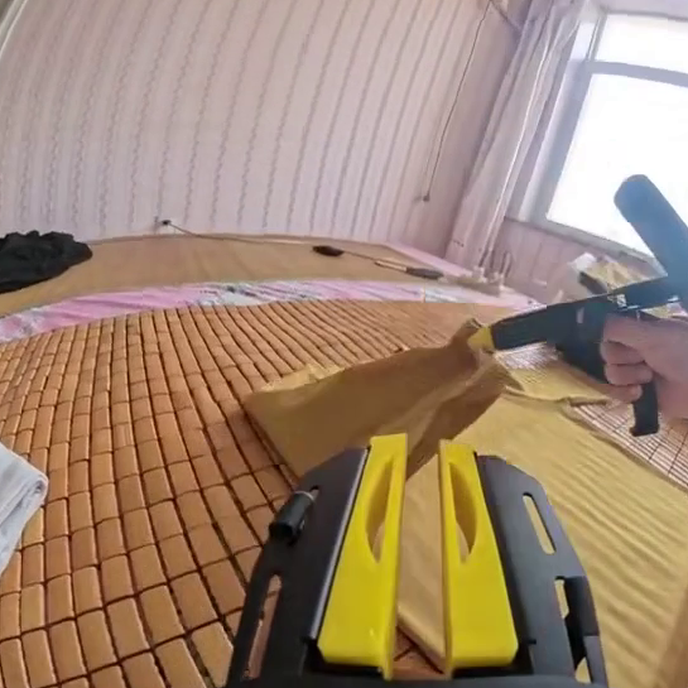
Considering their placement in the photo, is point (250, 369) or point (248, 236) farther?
point (248, 236)

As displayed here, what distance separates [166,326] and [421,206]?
1928 millimetres

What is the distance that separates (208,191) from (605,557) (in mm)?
1843

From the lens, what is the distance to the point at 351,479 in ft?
0.314

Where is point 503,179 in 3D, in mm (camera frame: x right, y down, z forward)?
(872, -1026, 1919)

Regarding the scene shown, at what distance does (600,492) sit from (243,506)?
38.3 cm

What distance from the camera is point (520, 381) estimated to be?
1.902 ft

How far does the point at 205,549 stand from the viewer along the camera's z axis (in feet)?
0.707

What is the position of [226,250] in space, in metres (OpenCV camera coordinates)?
(-0.418, -0.338, 1.259)

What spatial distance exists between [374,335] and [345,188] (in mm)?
1488

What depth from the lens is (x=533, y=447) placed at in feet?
1.263

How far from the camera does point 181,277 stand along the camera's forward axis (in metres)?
0.888

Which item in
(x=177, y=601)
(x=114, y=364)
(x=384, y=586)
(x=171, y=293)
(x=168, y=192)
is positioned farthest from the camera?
(x=168, y=192)

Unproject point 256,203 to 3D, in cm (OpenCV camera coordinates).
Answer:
(-43.5, -68.3, 171.1)

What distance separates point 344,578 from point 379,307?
78.9cm

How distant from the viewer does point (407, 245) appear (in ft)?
7.305

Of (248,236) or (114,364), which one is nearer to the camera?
(114,364)

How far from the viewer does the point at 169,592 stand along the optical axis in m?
0.179

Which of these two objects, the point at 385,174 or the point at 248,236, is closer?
the point at 248,236

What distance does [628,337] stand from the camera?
0.669 ft

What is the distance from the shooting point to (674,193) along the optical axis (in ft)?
4.454

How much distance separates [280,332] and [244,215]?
4.272 ft

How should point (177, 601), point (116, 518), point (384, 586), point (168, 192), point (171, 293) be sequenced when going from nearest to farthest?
point (384, 586) → point (177, 601) → point (116, 518) → point (171, 293) → point (168, 192)
